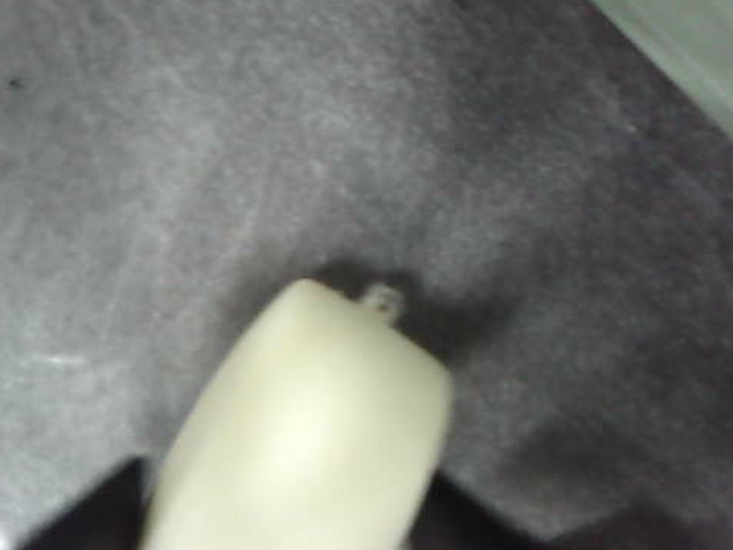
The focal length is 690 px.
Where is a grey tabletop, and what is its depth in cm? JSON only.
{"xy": [74, 177], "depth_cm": 12.8}
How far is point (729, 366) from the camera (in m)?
0.117
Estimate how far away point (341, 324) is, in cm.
10.0
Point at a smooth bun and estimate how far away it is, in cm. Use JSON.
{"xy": [298, 475], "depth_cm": 9.4}
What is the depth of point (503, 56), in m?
0.112
